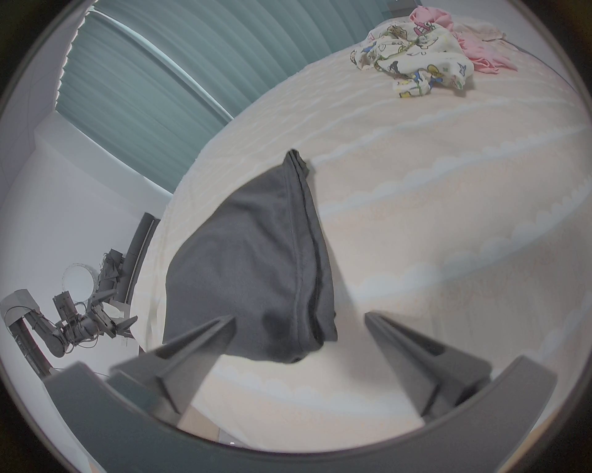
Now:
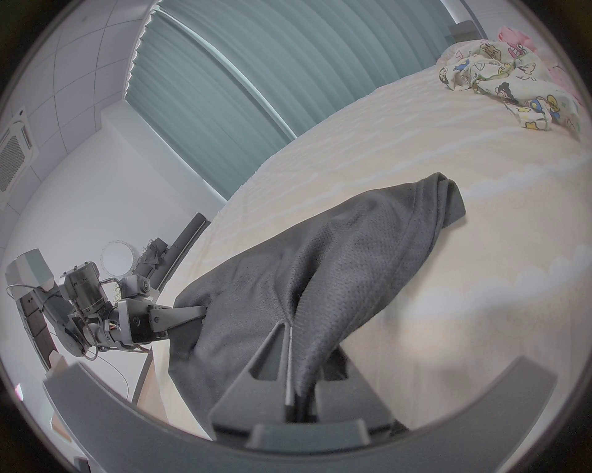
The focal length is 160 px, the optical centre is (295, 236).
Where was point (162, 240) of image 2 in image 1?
[115, 251]
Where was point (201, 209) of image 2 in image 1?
[147, 208]
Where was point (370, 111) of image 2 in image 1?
[292, 93]
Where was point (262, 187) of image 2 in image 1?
[204, 174]
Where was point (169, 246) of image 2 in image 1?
[124, 254]
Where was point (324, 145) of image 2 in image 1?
[253, 129]
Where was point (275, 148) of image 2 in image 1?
[212, 132]
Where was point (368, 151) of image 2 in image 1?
[280, 134]
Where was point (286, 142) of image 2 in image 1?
[222, 124]
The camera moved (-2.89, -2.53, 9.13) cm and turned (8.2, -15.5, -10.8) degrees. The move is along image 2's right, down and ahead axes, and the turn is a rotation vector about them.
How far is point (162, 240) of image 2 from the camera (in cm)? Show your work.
In image 1: (115, 251)
Lens distortion: too large to triangulate
Depth by eye ≈ 167.2 cm
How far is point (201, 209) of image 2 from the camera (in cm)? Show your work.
In image 1: (147, 208)
Lens distortion: too large to triangulate
Depth by eye ≈ 211.5 cm
